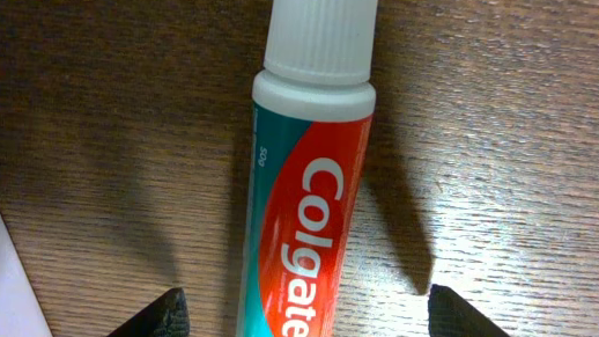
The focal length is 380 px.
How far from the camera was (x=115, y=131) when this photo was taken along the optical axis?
3.29 inches

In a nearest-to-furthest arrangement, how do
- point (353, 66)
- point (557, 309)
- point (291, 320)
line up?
point (353, 66), point (291, 320), point (557, 309)

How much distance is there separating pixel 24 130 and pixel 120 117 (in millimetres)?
23

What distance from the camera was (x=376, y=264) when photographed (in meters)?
0.098

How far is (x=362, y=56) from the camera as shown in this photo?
0.201 feet

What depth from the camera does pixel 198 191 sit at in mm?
90

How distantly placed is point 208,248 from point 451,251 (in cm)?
6.2

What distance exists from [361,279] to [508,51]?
0.209 ft

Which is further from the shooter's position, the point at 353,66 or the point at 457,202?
the point at 457,202

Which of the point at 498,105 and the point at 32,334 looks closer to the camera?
the point at 498,105

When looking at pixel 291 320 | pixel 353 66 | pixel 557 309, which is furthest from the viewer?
pixel 557 309

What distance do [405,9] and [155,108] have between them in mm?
55

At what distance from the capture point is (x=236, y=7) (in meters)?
0.072

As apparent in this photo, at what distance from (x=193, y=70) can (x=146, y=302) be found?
0.225 ft

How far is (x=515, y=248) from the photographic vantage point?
0.309 feet

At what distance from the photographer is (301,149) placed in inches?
2.47

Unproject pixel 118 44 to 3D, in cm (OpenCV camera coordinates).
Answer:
(-3.7, -2.5, 7.6)

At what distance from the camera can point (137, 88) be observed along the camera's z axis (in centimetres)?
7.9

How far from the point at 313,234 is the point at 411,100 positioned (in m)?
0.035

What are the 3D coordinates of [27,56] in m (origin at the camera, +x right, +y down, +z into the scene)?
(-0.056, -0.023, 0.077)

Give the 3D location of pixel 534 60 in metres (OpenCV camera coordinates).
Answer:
(0.047, -0.022, 0.075)

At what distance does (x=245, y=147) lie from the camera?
8.4 centimetres
